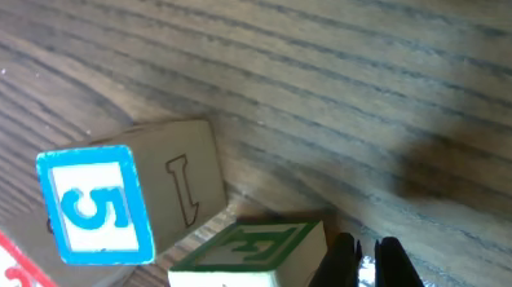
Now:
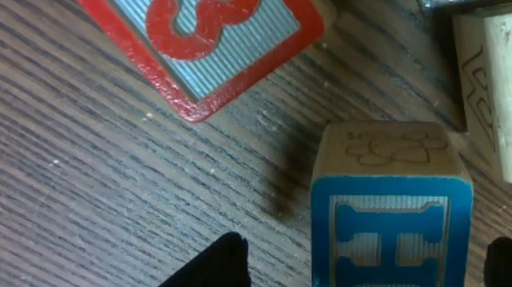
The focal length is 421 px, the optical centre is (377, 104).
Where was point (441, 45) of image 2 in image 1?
hidden
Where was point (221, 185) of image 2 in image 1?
out of view
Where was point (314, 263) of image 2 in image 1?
out of view
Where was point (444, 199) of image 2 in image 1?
out of view
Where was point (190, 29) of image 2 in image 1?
out of view
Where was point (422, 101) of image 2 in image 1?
out of view
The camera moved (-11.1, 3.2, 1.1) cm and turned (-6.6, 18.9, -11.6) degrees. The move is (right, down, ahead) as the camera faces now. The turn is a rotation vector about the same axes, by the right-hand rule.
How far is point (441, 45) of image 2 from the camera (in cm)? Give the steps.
In image 1: hidden, so can't triangulate
Estimated depth: about 10.0 cm
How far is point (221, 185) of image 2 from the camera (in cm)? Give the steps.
In image 1: out of view, so can't triangulate
Estimated depth: about 10.8 cm
